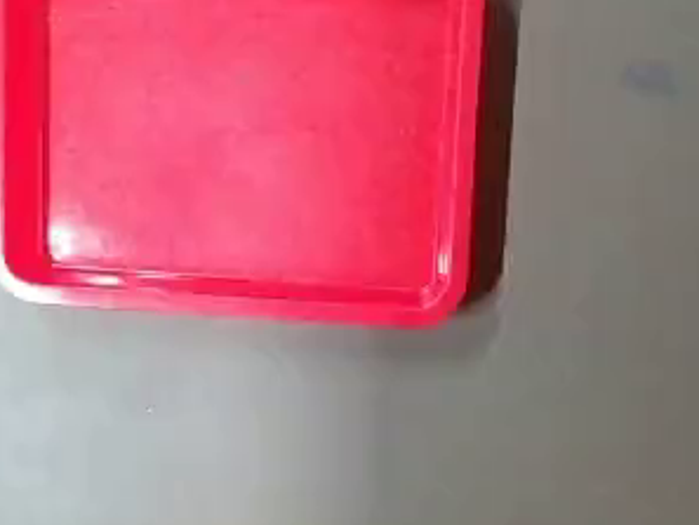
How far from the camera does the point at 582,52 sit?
61.6cm

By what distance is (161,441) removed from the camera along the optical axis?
0.683 meters

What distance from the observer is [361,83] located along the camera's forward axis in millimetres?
643

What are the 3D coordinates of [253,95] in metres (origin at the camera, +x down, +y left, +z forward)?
(-0.115, 0.064, 0.657)

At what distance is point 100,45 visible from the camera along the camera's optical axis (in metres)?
0.674

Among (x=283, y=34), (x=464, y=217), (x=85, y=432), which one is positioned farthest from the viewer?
(x=85, y=432)

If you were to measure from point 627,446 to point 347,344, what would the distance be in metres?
0.213

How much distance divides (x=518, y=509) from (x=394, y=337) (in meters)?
0.154

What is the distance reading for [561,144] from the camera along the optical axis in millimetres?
622

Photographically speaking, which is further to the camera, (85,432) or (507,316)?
(85,432)

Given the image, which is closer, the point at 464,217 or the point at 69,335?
the point at 464,217

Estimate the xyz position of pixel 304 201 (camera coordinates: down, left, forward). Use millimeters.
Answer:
(-42, 29, 654)

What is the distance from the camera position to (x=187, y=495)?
68.1cm

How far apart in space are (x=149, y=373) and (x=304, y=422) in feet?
0.388

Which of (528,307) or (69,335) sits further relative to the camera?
(69,335)

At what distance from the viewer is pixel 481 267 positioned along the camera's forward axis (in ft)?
2.084

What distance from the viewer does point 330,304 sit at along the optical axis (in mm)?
627

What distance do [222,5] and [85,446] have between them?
1.085ft

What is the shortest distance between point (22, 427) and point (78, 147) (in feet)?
0.688

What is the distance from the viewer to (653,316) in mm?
615

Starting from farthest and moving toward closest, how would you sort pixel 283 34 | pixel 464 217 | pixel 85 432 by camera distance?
pixel 85 432
pixel 283 34
pixel 464 217

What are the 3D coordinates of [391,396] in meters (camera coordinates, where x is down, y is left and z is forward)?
(0.096, -0.031, 0.651)

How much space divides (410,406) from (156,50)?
0.304 meters
